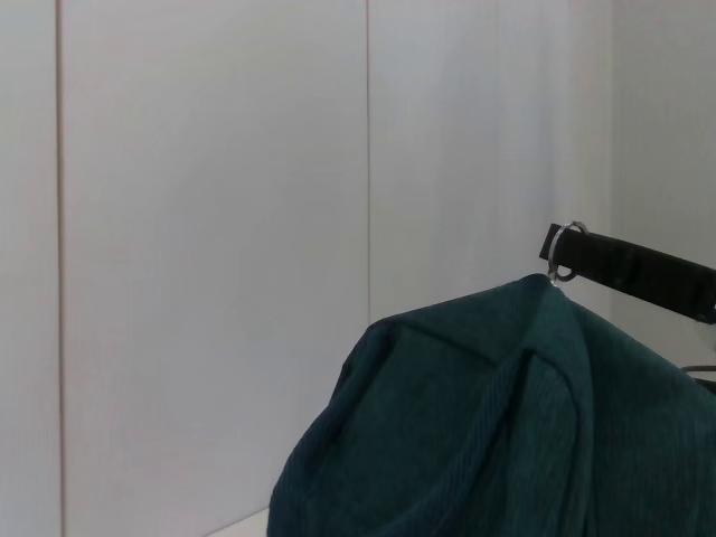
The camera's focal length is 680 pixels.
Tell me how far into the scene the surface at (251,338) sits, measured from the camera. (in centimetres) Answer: It's roughly 60.2 cm from the lens.
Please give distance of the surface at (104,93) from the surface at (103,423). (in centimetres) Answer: Somewhere around 23.0 cm.
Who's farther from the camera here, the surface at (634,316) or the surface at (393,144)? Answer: The surface at (634,316) sits farther back.
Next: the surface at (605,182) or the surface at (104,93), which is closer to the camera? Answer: The surface at (104,93), by the look of it.
